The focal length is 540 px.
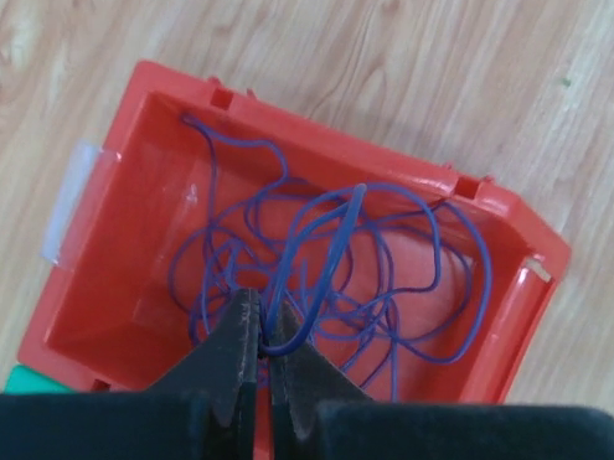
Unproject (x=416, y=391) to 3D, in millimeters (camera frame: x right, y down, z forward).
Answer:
(50, 74, 248)

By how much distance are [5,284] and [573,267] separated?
0.920 ft

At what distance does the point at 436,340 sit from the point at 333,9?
0.545 ft

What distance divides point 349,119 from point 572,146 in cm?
10.3

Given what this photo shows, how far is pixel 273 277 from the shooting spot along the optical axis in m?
0.253

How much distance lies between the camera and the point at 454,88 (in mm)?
260

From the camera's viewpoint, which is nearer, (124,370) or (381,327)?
(124,370)

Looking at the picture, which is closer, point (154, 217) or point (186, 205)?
point (154, 217)

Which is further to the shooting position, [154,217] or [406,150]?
[406,150]

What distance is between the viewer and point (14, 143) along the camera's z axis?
271 millimetres

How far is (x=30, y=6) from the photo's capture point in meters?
0.274

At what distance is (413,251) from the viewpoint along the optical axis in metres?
0.255

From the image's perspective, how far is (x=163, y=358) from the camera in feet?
0.731

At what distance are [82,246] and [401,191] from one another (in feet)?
0.374

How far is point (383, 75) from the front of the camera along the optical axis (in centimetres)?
26.2

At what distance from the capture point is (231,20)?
26.7 cm

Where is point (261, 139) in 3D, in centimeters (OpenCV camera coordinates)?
(-1.7, -3.2, 19.2)

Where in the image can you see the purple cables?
[377, 249]
